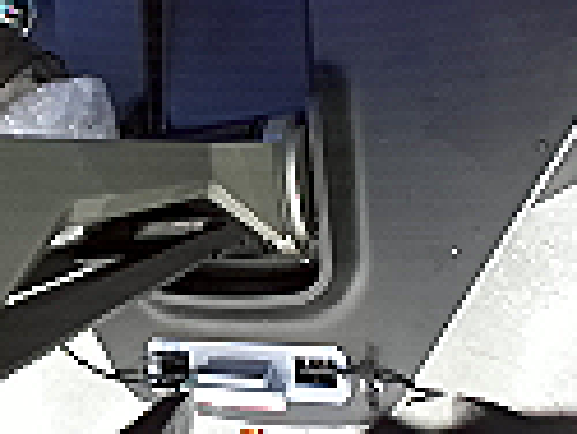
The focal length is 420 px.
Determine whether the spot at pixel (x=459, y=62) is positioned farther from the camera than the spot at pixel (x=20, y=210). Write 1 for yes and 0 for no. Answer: 1
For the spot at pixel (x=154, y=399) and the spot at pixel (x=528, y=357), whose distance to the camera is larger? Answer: the spot at pixel (x=528, y=357)
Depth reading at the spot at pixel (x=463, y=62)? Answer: 0.361 metres
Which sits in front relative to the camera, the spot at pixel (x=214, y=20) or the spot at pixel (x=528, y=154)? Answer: the spot at pixel (x=528, y=154)
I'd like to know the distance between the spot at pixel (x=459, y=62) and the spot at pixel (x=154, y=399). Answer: 0.484 metres
